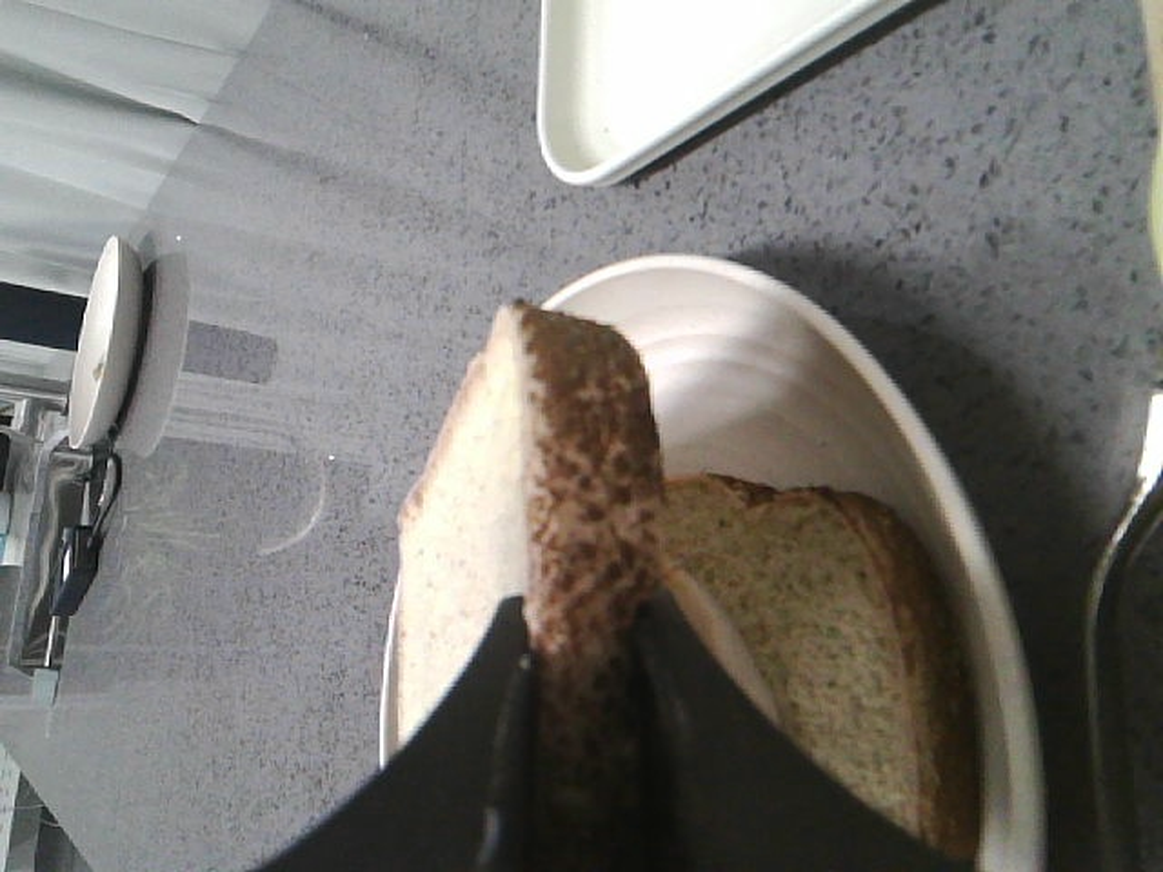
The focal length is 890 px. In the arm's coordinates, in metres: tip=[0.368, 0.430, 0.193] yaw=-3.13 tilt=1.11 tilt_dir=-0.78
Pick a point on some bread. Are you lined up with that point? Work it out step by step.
Bread: pixel (825, 585)
Going straight down, the gripper lands at: (859, 669)
Offset right in the image ≈ -0.005 m
Offset up in the image ≈ 0.014 m
Image right, in the arm's axes = (cos(yaw), sin(yaw)) = (cos(-3.13), sin(-3.13)) = (-1.000, -0.012)
Image up, in the arm's axes = (-sin(yaw), cos(yaw)) = (0.012, -1.000)
Move = offset right × image right + offset up × image up = -0.005 × (-1.000, -0.012) + 0.014 × (0.012, -1.000) = (0.005, -0.014) m
New position = tip + move = (0.368, 0.430) + (0.005, -0.014) = (0.373, 0.416) m
Distance to move = √(0.005² + (-0.014)²) = 0.015 m
Lined up (within 0.02 m)? 0.015 < 0.02, so yes
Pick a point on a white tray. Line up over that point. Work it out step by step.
White tray: pixel (640, 73)
Going straight down, the gripper lands at: (859, 669)
Offset right in the image ≈ -0.066 m
Offset up in the image ≈ 0.169 m
Image right, in the arm's axes = (cos(yaw), sin(yaw)) = (cos(-3.13), sin(-3.13)) = (-1.000, -0.012)
Image up, in the arm's axes = (-sin(yaw), cos(yaw)) = (0.012, -1.000)
Move = offset right × image right + offset up × image up = -0.066 × (-1.000, -0.012) + 0.169 × (0.012, -1.000) = (0.068, -0.168) m
New position = tip + move = (0.368, 0.430) + (0.068, -0.168) = (0.436, 0.262) m
Distance to move = √(0.068² + (-0.168)²) = 0.181 m
Lined up before the move (within 0.02 m)? 0.181 ≥ 0.02, so no
